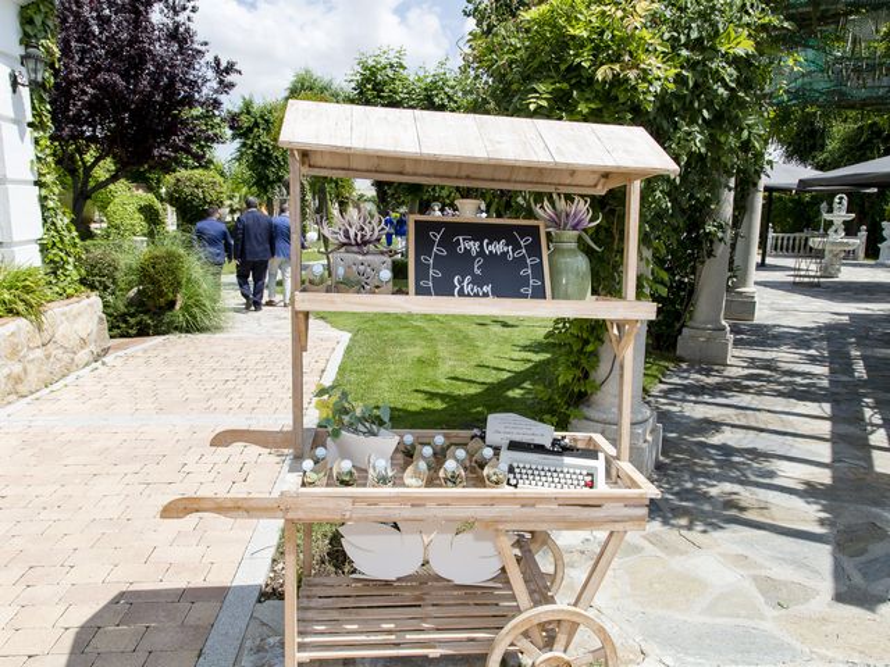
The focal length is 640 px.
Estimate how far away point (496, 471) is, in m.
2.461
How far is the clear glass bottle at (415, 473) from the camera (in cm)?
254.1
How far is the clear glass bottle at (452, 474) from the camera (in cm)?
249.2
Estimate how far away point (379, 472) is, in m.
2.406
